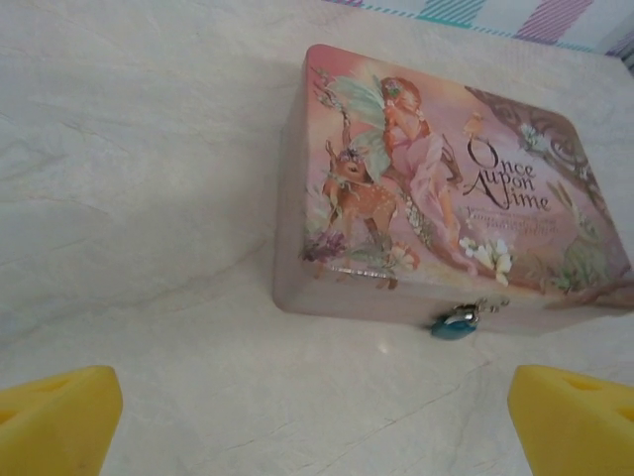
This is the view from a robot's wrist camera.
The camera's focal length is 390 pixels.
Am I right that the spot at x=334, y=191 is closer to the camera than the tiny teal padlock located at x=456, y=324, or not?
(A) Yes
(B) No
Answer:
A
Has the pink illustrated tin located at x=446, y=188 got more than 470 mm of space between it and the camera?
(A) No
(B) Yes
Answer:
A
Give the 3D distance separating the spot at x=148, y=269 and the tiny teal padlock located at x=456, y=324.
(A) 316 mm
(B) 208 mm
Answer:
B
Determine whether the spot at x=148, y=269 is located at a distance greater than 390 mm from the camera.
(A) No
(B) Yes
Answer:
A
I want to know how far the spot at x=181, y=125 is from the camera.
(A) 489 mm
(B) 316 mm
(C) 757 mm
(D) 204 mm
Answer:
B
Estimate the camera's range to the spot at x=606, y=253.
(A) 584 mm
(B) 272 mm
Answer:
B
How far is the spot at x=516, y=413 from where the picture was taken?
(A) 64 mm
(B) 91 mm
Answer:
B
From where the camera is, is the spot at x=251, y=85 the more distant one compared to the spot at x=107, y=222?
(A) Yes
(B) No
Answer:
A
